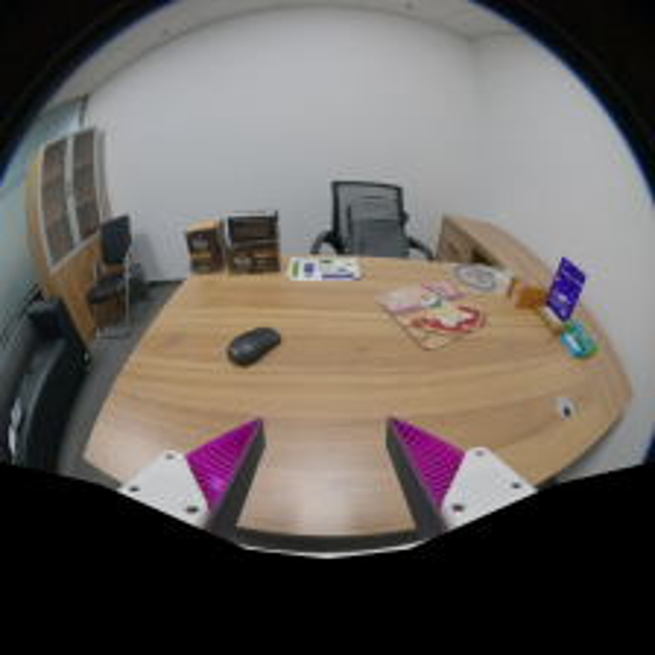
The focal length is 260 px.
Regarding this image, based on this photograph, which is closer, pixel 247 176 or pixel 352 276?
pixel 352 276

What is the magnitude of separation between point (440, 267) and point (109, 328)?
2.35 meters

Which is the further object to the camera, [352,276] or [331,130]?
[331,130]

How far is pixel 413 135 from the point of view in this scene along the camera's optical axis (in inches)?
52.17

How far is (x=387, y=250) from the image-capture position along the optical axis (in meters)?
1.27

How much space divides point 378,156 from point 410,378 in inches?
64.24

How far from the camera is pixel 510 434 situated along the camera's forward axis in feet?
1.06

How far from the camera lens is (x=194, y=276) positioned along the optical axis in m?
0.69

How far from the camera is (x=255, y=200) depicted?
164.4 cm

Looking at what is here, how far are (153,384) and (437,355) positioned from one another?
21.66 inches

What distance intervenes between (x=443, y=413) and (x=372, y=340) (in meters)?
0.20

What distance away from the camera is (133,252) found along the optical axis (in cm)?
179.5

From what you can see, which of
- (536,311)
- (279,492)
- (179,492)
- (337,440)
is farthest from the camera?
(536,311)

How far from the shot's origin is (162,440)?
1.007ft

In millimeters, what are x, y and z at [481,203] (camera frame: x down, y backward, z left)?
(-976, -1579, -1211)

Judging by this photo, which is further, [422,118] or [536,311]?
[422,118]

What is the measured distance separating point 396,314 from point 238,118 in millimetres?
1747

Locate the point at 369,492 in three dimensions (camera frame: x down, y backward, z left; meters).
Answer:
(0.214, -0.275, -0.054)

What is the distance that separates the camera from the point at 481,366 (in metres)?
0.45

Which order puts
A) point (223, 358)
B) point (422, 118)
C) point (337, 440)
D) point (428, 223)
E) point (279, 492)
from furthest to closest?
point (428, 223), point (422, 118), point (223, 358), point (337, 440), point (279, 492)

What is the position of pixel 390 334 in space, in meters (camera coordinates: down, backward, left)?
(0.017, -0.514, -0.127)

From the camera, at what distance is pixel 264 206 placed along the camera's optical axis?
5.495ft

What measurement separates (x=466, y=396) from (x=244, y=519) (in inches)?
15.80
